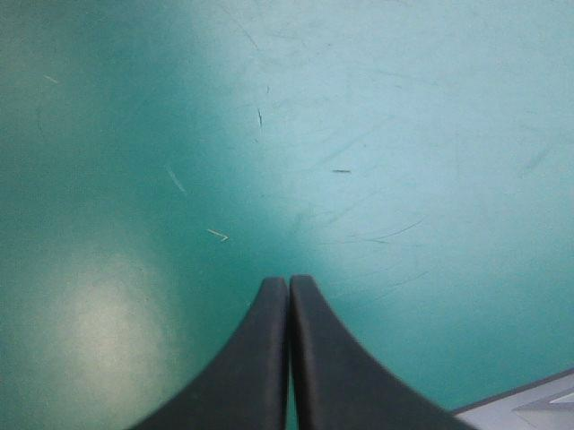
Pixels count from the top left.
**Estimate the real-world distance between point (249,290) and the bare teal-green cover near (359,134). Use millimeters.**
96 mm.

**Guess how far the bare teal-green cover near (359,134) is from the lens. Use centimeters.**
22.6 cm.

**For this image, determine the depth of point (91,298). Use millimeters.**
219 mm.

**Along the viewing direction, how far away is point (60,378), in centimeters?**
21.5 cm.

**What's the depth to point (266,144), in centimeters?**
22.6 cm.

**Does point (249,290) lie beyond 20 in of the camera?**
No.

